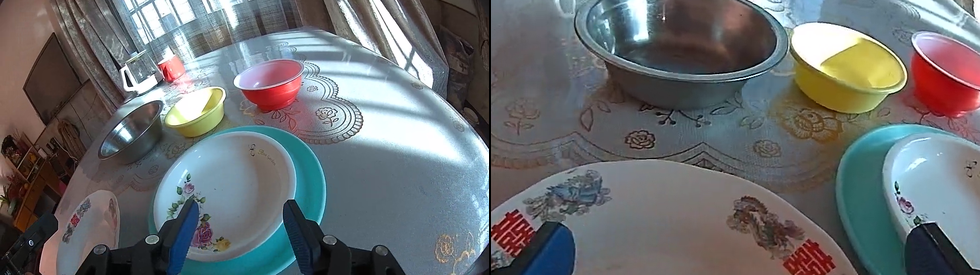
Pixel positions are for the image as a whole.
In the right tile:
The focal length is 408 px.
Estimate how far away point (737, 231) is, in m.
0.205
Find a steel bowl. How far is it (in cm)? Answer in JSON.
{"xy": [680, 41], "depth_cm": 38.3}
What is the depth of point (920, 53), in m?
0.377
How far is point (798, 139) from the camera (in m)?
0.318
